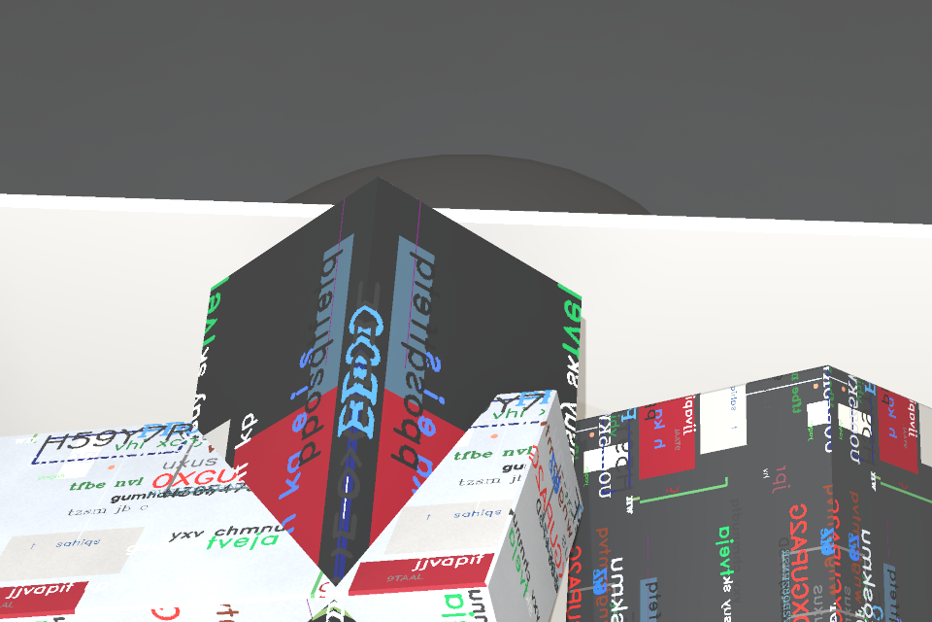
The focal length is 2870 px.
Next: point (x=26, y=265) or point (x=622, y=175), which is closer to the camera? point (x=26, y=265)
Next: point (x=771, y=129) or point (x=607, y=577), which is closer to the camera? point (x=607, y=577)
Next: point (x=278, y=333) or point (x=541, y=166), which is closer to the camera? point (x=278, y=333)
